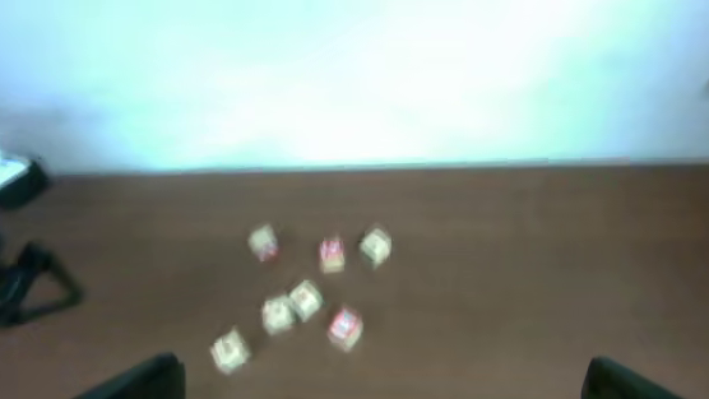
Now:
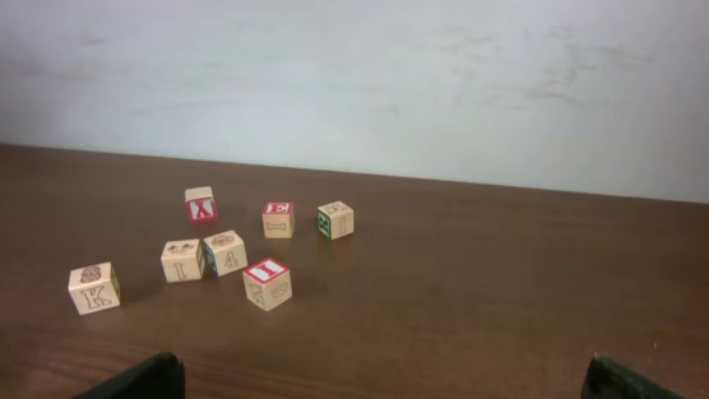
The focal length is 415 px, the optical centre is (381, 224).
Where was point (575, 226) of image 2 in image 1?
[569, 214]
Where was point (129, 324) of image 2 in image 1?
[259, 378]
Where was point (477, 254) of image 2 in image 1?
[490, 264]
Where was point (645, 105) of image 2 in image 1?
[639, 95]
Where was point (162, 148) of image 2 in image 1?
[197, 164]
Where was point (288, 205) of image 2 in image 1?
[338, 242]
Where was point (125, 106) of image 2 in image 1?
[154, 136]
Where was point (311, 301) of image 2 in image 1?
[377, 335]
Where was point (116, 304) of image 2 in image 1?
[243, 360]
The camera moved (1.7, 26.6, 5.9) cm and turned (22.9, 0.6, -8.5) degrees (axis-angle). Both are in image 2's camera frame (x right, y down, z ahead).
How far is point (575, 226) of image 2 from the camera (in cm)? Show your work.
Same point in image 1: (569, 214)
Lens distortion: small
With the camera's turn undone = (569, 214) rotated by (-22.9, -0.6, 8.5) degrees = (567, 418)
Disparity in y = 418 - 226 = 192 px
Pixels from centre = 418 - 224 = 194 px
Depth = (focal length * move down - pixels from centre * move ahead) / disparity = (415 * 26.6 - 194 * 5.9) / 192 = (11039 - 1144.6) / 192 = 9894.4 / 192 = 51.5 cm
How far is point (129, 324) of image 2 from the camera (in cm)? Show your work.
Same point in image 1: (259, 378)
Lens distortion: small
With the camera's turn undone = (259, 378) rotated by (-22.9, -0.6, 8.5) degrees = (178, 586)
Disparity in y = 586 - 324 = 262 px
Pixels from centre = 586 - 224 = 362 px
Depth = (focal length * move down - pixels from centre * move ahead) / disparity = (415 * 26.6 - 362 * 5.9) / 262 = (11039 - 2135.8) / 262 = 8903.2 / 262 = 34.0 cm
